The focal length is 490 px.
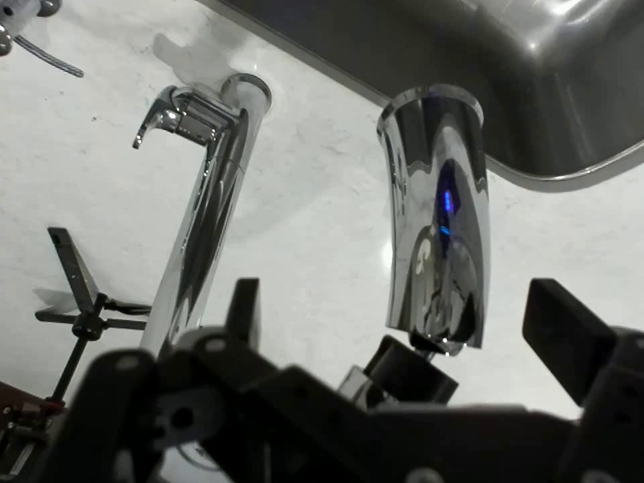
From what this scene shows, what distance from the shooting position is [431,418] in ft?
0.313

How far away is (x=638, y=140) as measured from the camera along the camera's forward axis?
1.714ft

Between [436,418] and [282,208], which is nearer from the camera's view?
[436,418]

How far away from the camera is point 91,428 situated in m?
0.086

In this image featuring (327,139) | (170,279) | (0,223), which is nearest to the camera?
(170,279)

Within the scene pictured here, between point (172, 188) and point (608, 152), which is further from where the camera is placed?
point (172, 188)

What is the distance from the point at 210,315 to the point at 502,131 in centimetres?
57.8

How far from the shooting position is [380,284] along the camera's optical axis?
74.4 centimetres

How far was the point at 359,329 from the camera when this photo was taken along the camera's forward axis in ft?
2.843

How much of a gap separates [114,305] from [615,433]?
2.965ft

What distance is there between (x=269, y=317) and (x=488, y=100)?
499 mm

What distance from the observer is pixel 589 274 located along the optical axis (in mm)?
670

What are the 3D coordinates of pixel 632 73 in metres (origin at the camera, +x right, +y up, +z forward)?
(0.342, 0.186, 0.562)

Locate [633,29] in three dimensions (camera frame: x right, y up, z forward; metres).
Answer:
(0.360, 0.246, 0.589)

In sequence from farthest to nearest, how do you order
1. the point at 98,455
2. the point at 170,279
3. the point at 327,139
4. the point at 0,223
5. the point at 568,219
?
the point at 0,223 > the point at 568,219 > the point at 327,139 > the point at 170,279 > the point at 98,455

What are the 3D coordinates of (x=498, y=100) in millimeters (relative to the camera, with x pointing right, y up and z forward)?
(218, 174, 623)

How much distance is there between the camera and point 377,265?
708 millimetres

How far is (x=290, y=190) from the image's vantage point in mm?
606

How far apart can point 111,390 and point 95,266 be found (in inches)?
30.64

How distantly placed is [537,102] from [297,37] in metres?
0.328

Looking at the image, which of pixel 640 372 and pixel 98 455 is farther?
pixel 640 372

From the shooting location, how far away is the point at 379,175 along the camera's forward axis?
0.570 m
